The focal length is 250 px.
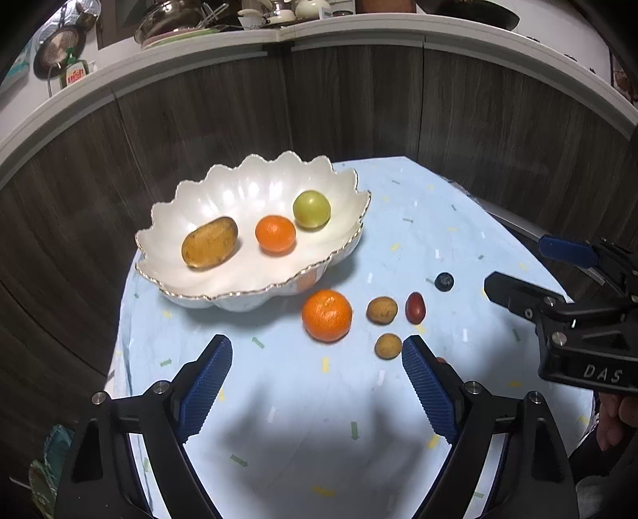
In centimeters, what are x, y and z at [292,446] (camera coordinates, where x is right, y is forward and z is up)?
(-1.8, 15.4, -13.4)

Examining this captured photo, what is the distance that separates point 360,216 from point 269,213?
0.16m

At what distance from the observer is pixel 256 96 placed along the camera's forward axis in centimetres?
49.4

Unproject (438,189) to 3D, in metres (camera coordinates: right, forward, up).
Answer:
(0.212, 0.368, 0.142)

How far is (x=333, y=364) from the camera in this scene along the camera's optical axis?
20.1cm

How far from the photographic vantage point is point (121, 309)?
248mm

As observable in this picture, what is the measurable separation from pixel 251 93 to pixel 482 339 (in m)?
0.67

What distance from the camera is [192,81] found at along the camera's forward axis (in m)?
0.35

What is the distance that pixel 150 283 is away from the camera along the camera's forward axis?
27.3 cm

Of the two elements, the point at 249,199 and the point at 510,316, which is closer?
the point at 510,316

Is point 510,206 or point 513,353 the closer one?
point 513,353

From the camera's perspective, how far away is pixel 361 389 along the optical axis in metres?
0.18

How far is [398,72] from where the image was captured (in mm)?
357

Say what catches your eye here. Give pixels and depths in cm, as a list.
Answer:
- scalloped white bowl (247, 256): 29.0 cm
- large loose orange (327, 315): 20.2 cm

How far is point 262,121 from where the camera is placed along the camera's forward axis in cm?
55.4

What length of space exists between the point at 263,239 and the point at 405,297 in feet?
0.54

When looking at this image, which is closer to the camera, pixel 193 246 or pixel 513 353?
pixel 513 353

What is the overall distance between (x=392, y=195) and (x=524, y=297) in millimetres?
311
